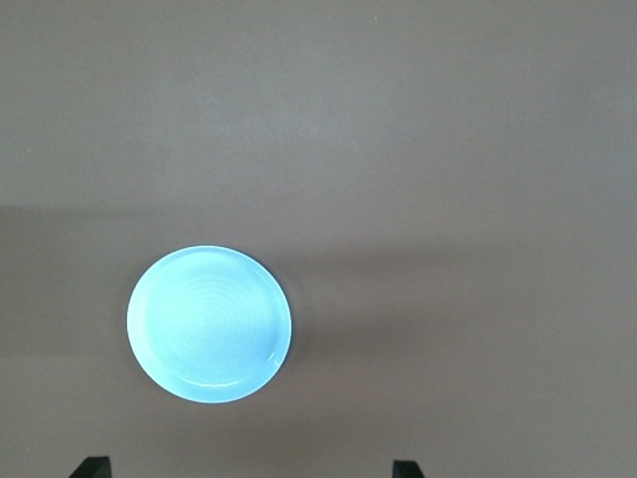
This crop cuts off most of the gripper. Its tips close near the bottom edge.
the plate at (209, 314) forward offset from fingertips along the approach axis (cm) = 39.0
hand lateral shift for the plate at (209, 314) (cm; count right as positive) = -7.6
